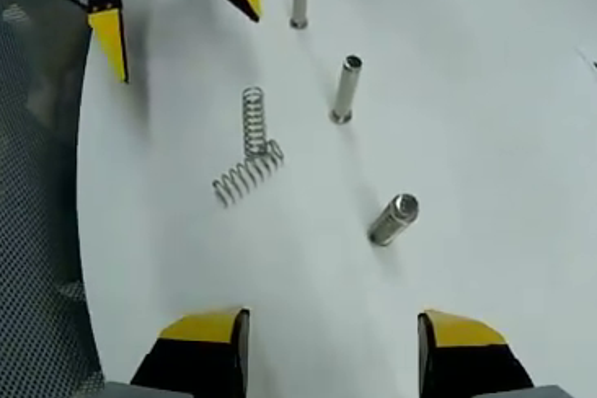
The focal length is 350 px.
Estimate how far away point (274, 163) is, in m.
0.23
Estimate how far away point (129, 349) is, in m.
0.17
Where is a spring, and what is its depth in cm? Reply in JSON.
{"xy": [250, 173], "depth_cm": 23.1}
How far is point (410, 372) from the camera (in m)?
0.18
